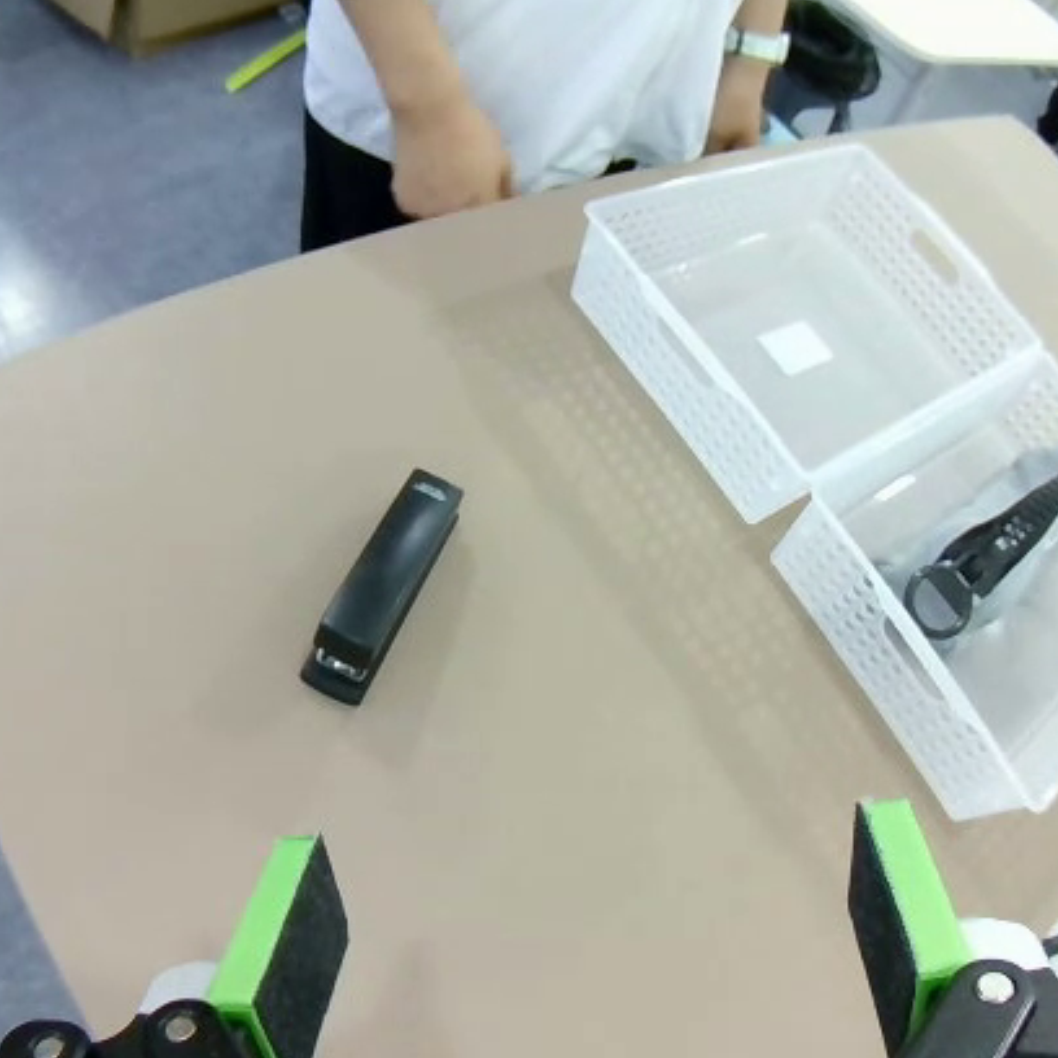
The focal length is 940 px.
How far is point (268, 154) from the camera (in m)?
1.84
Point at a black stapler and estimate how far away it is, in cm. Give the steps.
Position in the image: (385, 587)
Edge pixels: (323, 694), (437, 478)
Size in pixels = √((437 - 323)² + (694 - 478)²) = 244 px
Physical size ≈ 11.9 cm
Distance from the camera = focal length × physical size / size in pixels = 940 × 11.9 / 244 = 45.8 cm
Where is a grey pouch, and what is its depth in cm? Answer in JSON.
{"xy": [1004, 538], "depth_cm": 48.1}
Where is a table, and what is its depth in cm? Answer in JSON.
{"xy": [527, 799], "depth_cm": 44.6}
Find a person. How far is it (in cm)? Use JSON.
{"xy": [553, 50], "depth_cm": 64.0}
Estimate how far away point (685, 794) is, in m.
0.47
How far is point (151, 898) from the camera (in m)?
0.38
